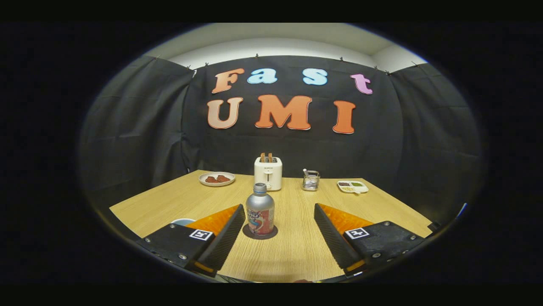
[INFO] the dark round coaster at (261, 237) camera distance: 33.3 centimeters
[INFO] farthest of the small metal rack at (311, 180) and the cup at (183, 221): The small metal rack
[INFO] Euclidean distance point (204, 146) to point (266, 64): 97.8 centimeters
[INFO] the white toaster at (268, 173) depth from viewpoint: 66.5 centimeters
[INFO] distance from camera to the divided tray at (352, 186): 71.1 centimeters
[INFO] true distance the cup at (183, 221) to point (163, 138): 103.6 centimeters
[INFO] farther from camera (the plate at (217, 182) vs the bottle at (260, 209)): The plate
